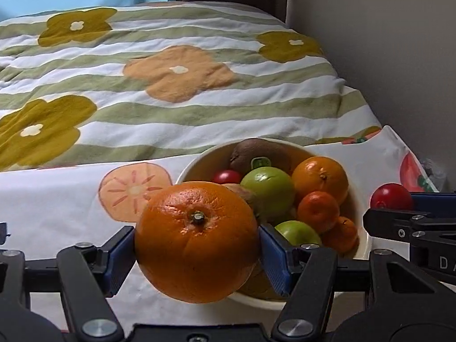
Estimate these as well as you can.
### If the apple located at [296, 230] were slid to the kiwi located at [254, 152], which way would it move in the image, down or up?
up

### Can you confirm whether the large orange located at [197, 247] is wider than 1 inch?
yes

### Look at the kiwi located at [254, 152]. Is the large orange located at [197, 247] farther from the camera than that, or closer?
closer

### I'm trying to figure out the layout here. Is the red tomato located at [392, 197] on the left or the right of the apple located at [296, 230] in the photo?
right

